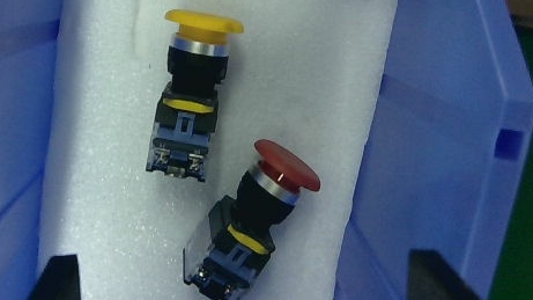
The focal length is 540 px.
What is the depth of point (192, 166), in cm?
26.6
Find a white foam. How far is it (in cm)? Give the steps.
Location: (301, 87)
Edges: (52, 129), (355, 180)
Span in the image = √((355 - 52)² + (180 - 129)²) = 307 px
True span ≈ 17.2 cm
Distance from the camera = focal length × true span / span in the image = 540 × 17.2 / 307 = 30.3 cm
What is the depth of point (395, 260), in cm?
24.1
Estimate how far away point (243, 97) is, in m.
0.30
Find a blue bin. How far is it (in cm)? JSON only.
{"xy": [444, 154], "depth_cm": 21.0}
